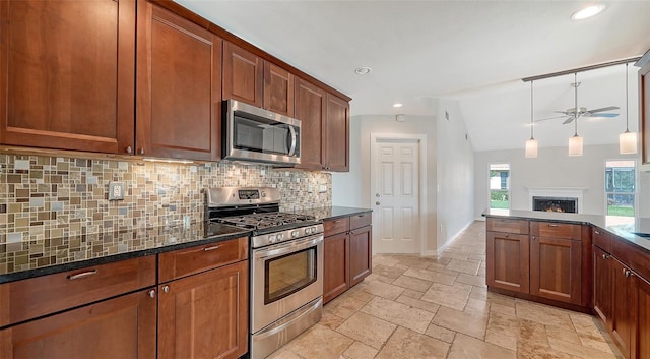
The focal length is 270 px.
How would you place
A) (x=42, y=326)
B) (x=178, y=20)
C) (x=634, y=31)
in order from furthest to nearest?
1. (x=634, y=31)
2. (x=178, y=20)
3. (x=42, y=326)

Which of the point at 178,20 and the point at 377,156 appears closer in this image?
the point at 178,20

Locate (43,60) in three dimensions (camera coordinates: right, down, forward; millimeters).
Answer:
(-1315, -554, 1240)

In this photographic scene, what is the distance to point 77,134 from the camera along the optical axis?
1.34 meters

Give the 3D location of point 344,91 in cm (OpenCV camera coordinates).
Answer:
(25, -112, 337)

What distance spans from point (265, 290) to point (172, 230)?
0.77 metres

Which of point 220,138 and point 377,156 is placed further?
point 377,156

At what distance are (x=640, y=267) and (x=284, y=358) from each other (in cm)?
239

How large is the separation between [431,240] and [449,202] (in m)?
1.18

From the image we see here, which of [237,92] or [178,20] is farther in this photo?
[237,92]

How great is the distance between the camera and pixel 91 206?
1.63m

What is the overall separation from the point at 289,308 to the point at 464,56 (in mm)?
2690

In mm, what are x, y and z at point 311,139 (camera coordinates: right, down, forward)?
(-146, -422, 2834)

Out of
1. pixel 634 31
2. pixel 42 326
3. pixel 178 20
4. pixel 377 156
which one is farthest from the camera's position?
pixel 377 156

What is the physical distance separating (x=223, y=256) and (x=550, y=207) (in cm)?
895

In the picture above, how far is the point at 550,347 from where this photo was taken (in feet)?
6.77

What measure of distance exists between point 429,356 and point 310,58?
2668mm

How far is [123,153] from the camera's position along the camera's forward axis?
1.49 meters

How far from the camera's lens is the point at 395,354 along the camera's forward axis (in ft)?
6.52

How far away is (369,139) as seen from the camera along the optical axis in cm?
463

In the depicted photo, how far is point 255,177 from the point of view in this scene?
2.63 meters

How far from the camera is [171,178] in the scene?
2.01 meters

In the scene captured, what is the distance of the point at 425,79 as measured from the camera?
9.92ft
